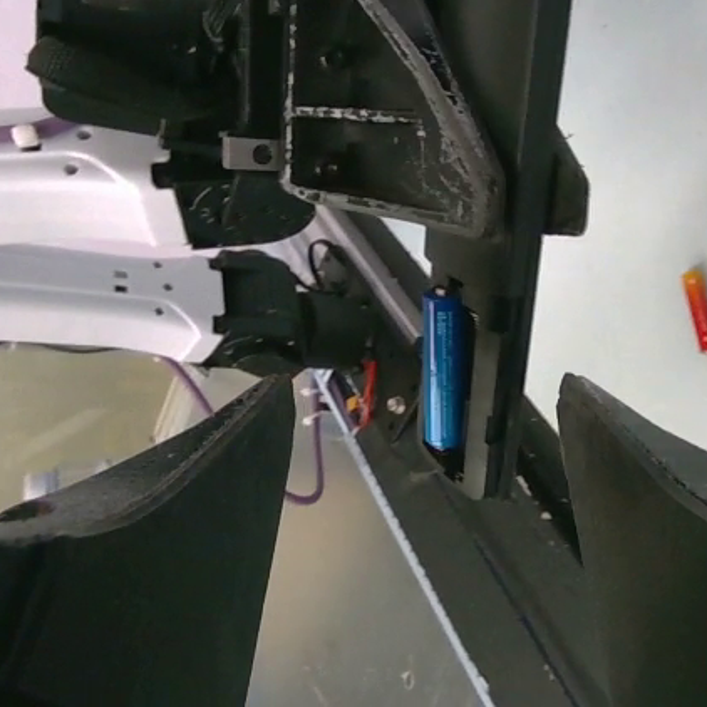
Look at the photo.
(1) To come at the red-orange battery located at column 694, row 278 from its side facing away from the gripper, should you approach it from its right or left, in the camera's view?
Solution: right
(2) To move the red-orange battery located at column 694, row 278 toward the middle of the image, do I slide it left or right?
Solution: left
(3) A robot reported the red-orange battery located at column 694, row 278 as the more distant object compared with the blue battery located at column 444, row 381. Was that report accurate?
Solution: yes
